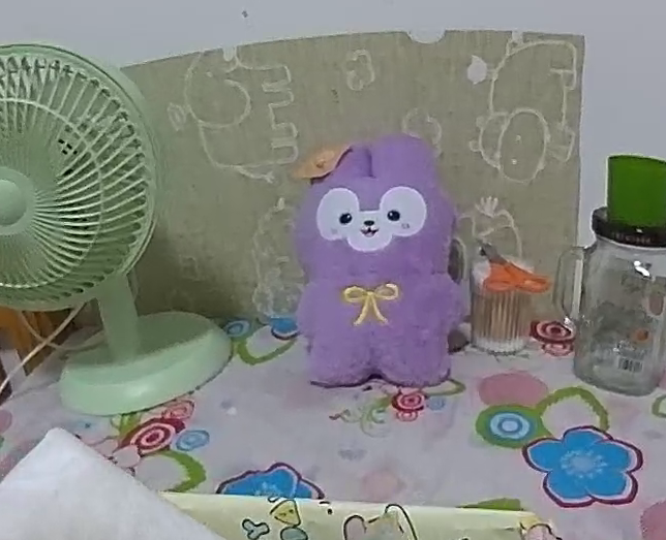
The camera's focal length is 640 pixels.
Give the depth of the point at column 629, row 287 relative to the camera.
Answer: 0.449 m, roughly.
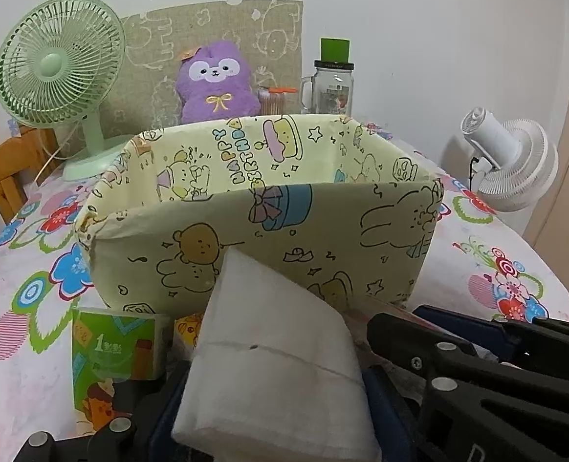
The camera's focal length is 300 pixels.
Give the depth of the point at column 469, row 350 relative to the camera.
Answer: 0.077 m, roughly.
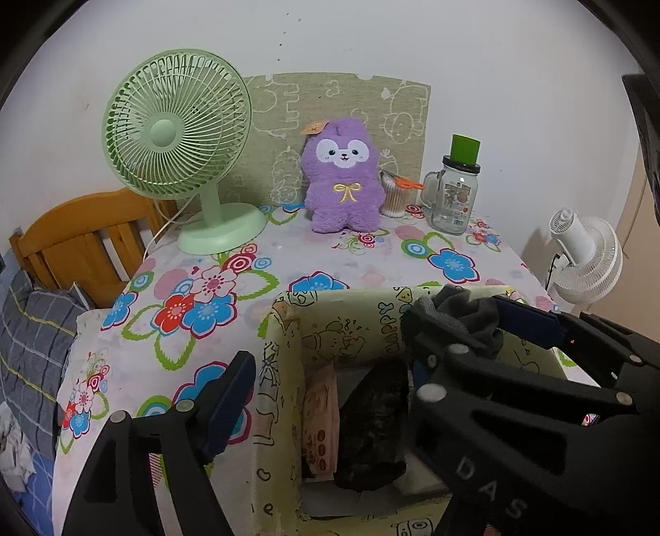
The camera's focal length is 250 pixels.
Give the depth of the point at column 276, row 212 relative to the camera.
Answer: 0.492 m, roughly.
